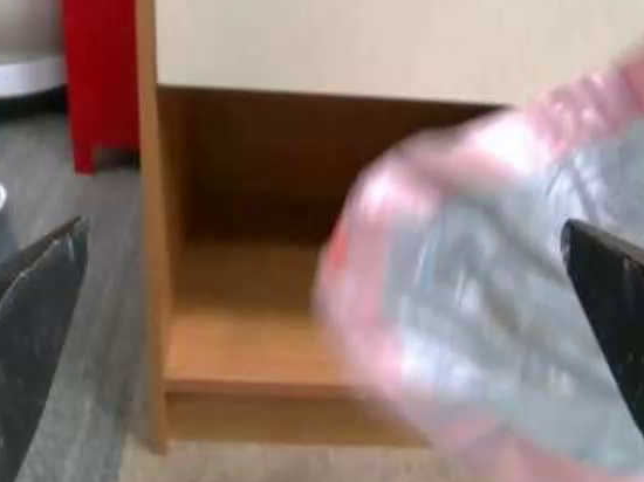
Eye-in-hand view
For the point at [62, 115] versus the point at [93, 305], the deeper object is the point at [62, 115].
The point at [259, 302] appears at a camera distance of 609 mm.
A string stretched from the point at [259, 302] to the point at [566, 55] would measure 338 mm.
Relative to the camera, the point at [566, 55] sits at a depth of 431 mm.
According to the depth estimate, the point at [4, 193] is 807 mm from the camera.
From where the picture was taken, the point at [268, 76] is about 411 mm away.
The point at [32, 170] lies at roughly 907 mm from the camera.
